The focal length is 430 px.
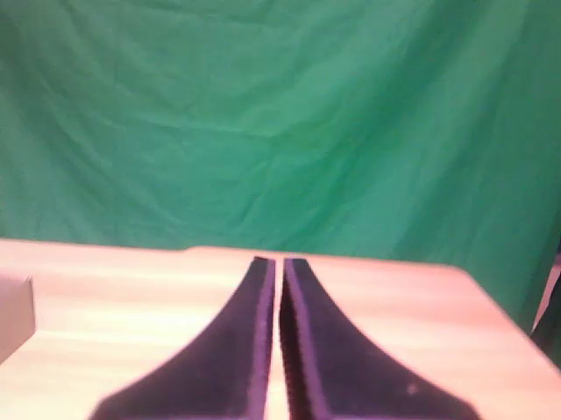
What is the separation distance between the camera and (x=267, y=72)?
35.19 inches

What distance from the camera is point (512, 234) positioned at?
1014 millimetres

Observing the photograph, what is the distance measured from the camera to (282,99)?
35.91 inches

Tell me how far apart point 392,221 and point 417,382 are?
971 mm

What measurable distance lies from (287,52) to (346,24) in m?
0.13

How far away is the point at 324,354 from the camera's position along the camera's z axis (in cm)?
7.2

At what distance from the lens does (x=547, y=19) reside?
0.85m

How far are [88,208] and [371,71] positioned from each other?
0.70 meters

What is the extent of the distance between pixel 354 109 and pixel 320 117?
74 mm

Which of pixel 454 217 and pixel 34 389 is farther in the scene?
pixel 454 217

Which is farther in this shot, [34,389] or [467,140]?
[467,140]

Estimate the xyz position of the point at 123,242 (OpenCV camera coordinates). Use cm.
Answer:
(-36.9, 11.6, 102.8)

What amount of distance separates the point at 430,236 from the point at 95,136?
2.588 ft

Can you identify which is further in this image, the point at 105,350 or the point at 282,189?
the point at 282,189

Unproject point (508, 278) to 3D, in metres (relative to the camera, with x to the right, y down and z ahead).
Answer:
(0.558, 0.206, 1.056)

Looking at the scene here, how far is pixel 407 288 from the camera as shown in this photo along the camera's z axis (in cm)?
76.1

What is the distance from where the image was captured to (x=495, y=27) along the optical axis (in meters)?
0.86

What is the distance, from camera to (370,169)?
3.158 feet

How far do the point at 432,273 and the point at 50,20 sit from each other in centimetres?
89.5

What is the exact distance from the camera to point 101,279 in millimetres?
680

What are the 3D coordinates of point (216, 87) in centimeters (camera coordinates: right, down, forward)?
(-12.9, -22.5, 90.5)
